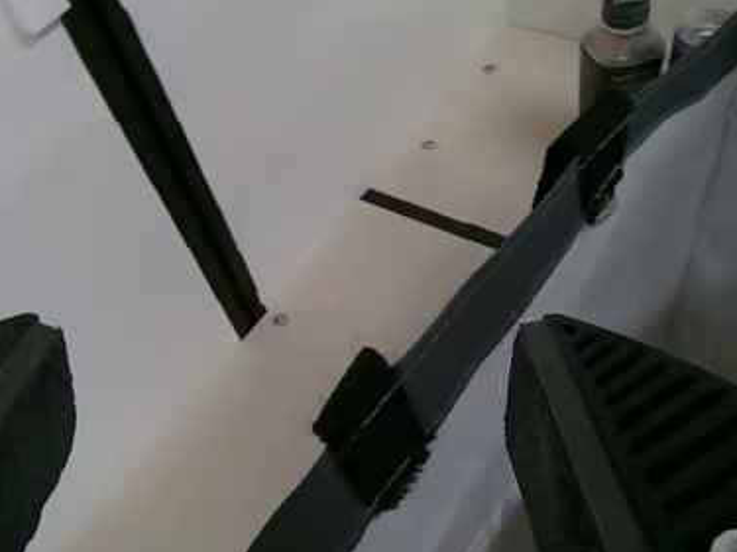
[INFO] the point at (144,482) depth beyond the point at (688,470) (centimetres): 56.8
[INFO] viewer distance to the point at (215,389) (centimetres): 69.6
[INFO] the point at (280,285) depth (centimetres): 73.8
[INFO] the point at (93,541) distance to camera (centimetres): 62.9
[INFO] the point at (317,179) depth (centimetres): 72.9
